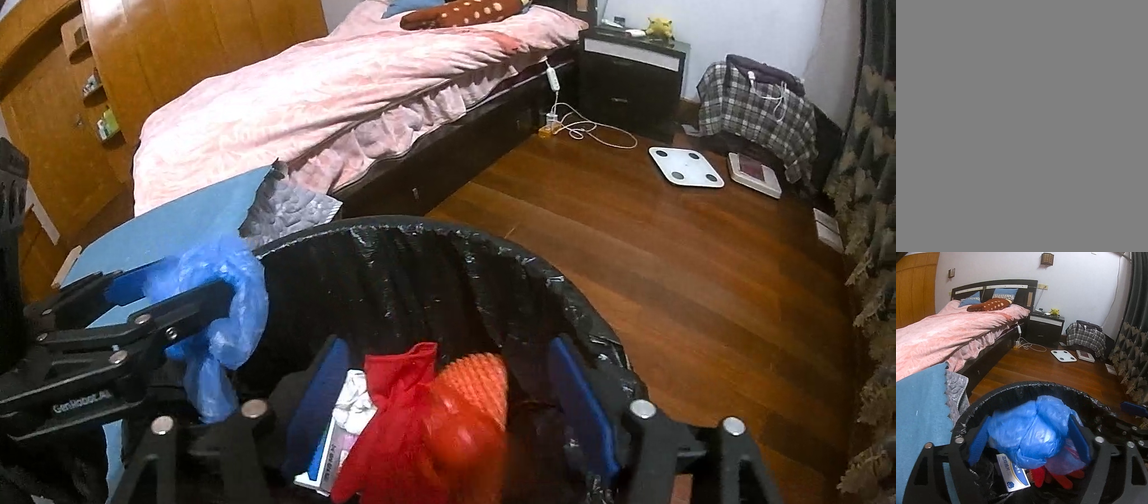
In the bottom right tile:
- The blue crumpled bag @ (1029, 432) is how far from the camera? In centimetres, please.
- about 10.7cm
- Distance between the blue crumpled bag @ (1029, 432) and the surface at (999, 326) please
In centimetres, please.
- about 113.9cm
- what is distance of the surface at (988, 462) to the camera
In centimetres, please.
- about 17.4cm
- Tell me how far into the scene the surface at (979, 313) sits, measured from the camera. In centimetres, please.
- about 104.7cm
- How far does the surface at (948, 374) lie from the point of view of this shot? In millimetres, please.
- about 378mm
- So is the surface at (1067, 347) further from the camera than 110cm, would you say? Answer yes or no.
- yes
